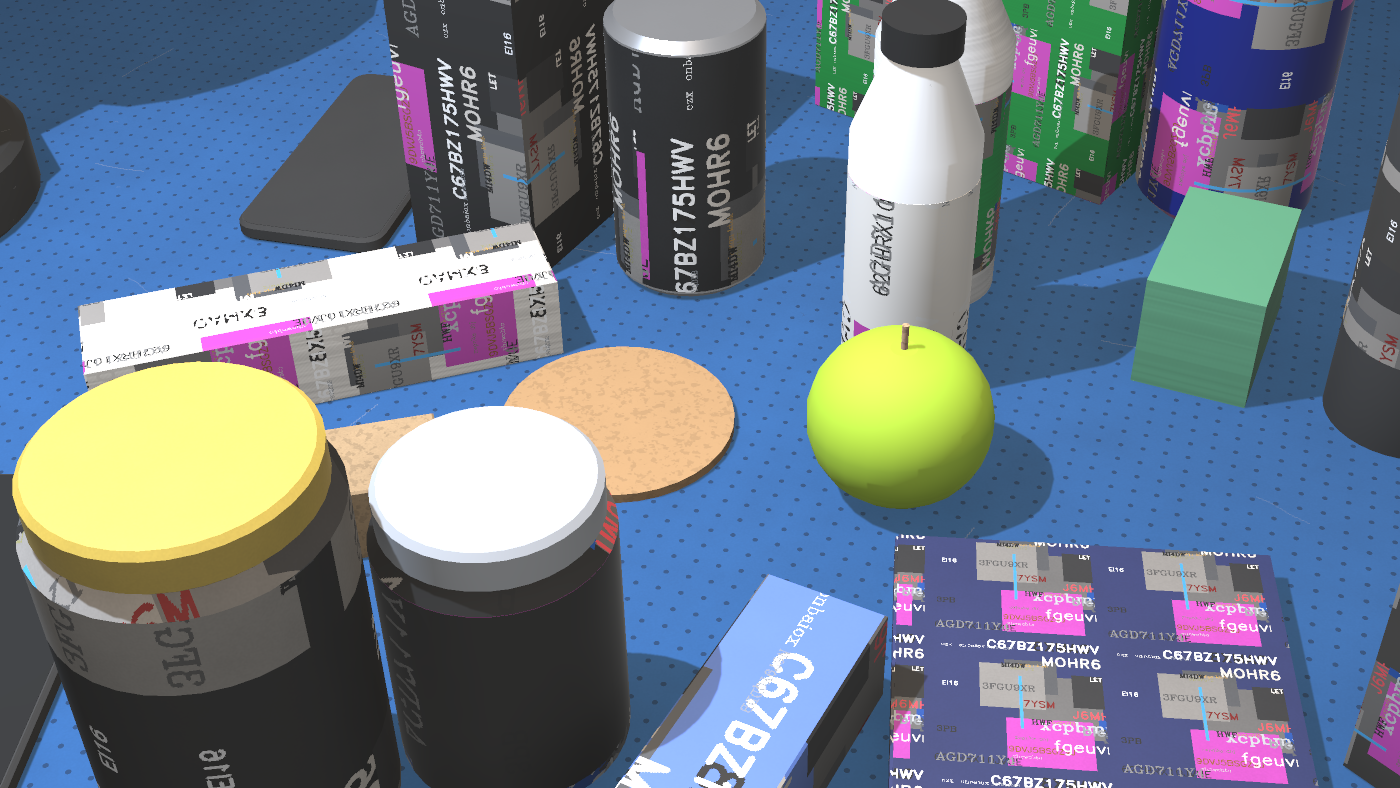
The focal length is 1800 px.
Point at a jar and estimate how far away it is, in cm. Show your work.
Location: (501, 600)
Edges: (377, 606), (622, 591)
Size in pixels = √((622 − 377)² + (606 − 591)²) = 245 px
Real size ≈ 7.1 cm
Distance = focal length × real size / size in pixels = 1800 × 7.1 / 245 = 52.2 cm
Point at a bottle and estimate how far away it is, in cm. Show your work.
Location: (913, 179)
Edges: (848, 169), (980, 175)
Size in pixels = √((980 − 848)² + (175 − 169)²) = 132 px
Real size ≈ 4.8 cm
Distance = focal length × real size / size in pixels = 1800 × 4.8 / 132 = 65.5 cm
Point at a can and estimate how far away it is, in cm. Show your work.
Location: (687, 141)
Edges: (610, 148), (765, 148)
Size in pixels = 765 − 610 = 155 px
Real size ≈ 6.4 cm
Distance = focal length × real size / size in pixels = 1800 × 6.4 / 155 = 74.3 cm
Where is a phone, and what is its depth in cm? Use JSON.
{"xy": [340, 177], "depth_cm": 84.5}
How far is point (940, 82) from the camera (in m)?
0.64
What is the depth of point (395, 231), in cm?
82.3
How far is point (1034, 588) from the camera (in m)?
0.62
